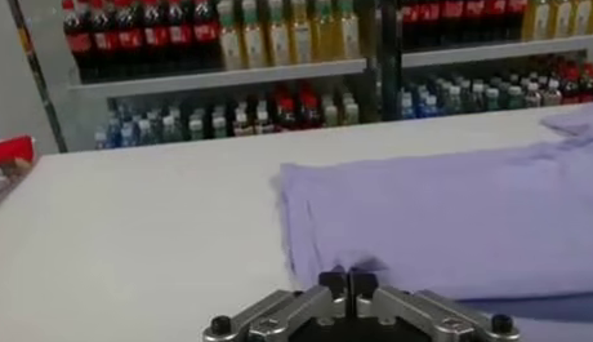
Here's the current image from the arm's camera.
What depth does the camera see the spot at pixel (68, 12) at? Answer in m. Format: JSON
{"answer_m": 1.215}

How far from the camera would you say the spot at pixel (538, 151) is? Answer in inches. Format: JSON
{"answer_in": 17.4}

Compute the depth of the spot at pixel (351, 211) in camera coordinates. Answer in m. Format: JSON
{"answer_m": 0.380}

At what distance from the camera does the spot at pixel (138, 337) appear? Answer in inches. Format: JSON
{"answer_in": 10.7}

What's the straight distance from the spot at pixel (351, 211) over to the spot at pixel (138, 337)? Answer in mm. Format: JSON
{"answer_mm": 197}

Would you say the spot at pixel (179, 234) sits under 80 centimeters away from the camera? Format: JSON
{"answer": true}

